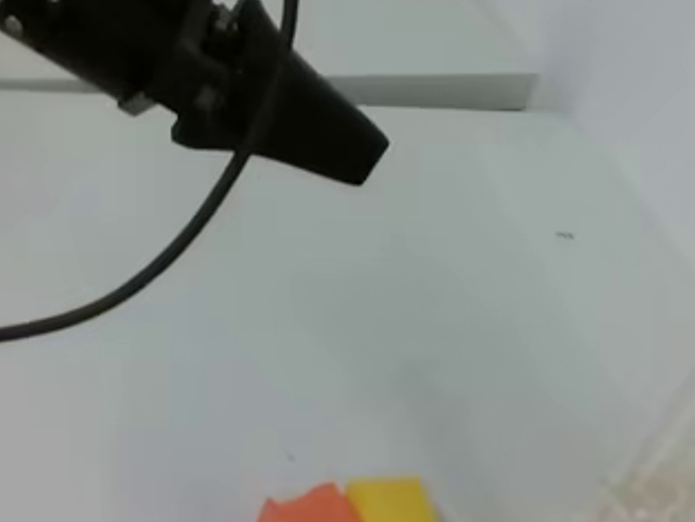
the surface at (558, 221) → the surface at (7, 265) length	0.253 m
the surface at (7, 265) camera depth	0.474 m
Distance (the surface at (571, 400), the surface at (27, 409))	0.207 m
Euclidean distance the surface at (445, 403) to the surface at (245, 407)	0.078 m
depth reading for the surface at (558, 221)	0.607 m
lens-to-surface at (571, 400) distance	0.517 m
